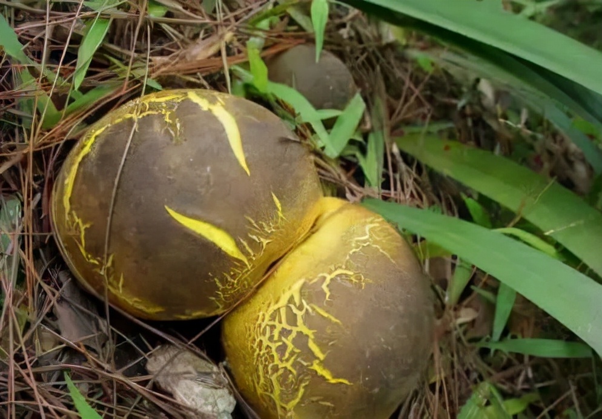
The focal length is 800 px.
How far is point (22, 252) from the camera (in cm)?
30.6
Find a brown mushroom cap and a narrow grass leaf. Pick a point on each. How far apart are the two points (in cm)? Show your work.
Brown mushroom cap: pixel (182, 202), depth ≈ 27.8 cm
Narrow grass leaf: pixel (542, 348), depth ≈ 35.4 cm
Gap across the image ≈ 16.1 cm
Depth gap = 35.4 - 27.8 = 7.6 cm
Total distance = √(gap across the image² + depth gap²) = √(16.1² + 7.6²) = 17.8 cm
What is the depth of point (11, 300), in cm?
29.7
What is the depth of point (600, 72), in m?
0.314
